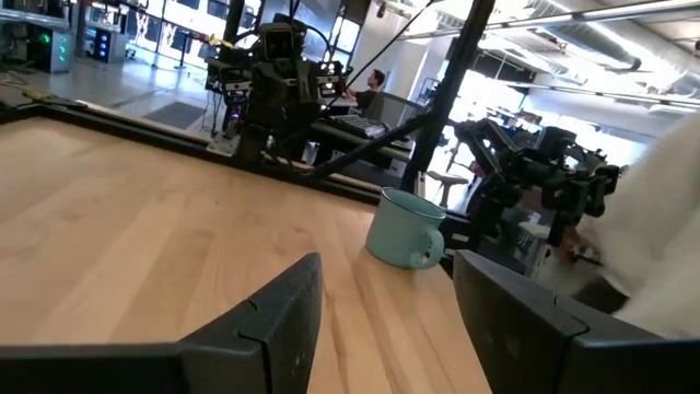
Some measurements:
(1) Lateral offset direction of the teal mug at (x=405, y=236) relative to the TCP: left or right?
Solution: Right, judging by the image.
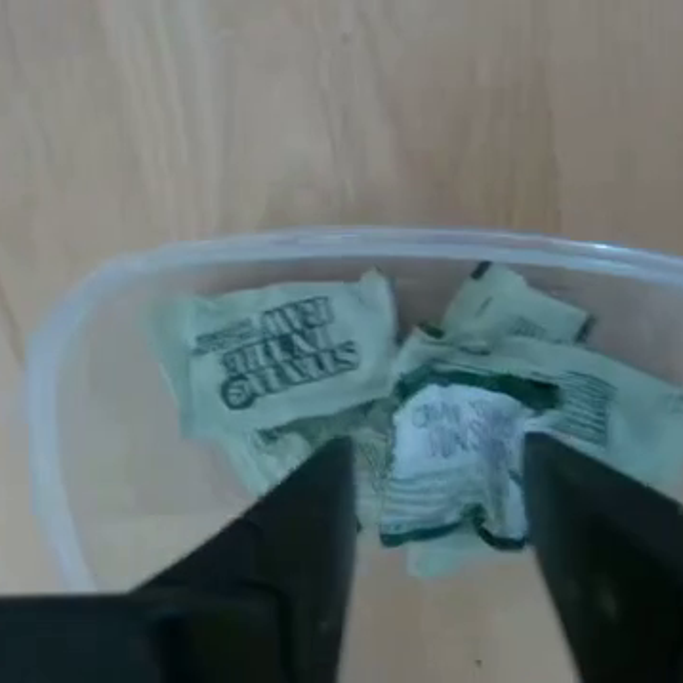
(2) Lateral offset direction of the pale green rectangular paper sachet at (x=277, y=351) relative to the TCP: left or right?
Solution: Left, judging by the image.
